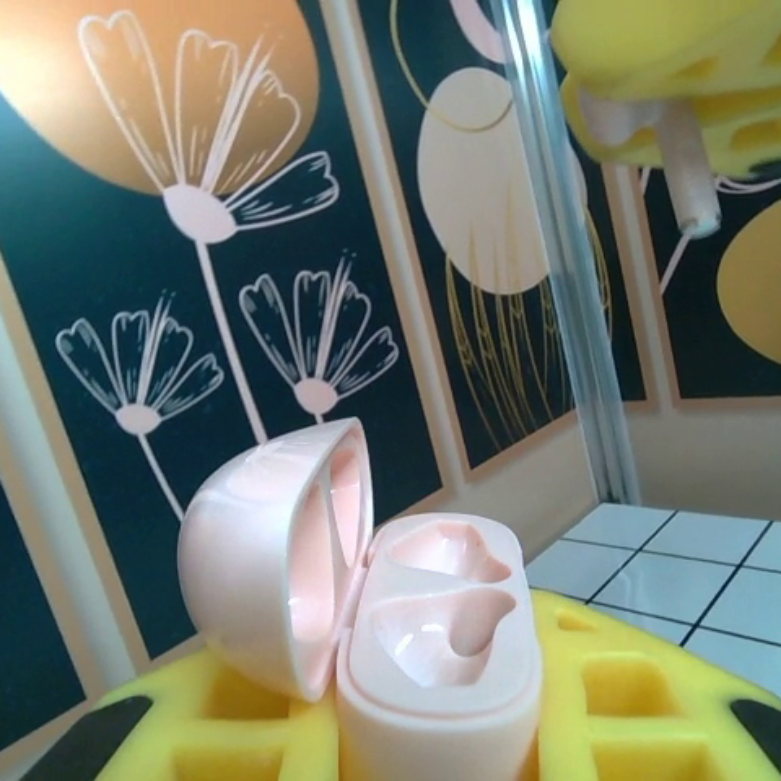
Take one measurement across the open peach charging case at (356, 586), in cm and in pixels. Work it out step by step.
Actual size ≈ 4.3 cm
Opposite edges: (229, 462), (528, 753)
Apparent size = √((528 − 229)² + (753 − 462)²) = 417 px
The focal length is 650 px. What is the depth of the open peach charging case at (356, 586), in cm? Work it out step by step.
Depth = focal length × actual size ÷ apparent size = 650 × 4.3 ÷ 417 = 6.7 cm
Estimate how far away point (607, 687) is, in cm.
7.2
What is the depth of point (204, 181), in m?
0.488
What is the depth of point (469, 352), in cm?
68.7
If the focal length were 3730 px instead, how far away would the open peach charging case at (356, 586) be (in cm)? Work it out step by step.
Depth = focal length × actual size ÷ apparent size = 3730 × 4.3 ÷ 417 = 38.5 cm
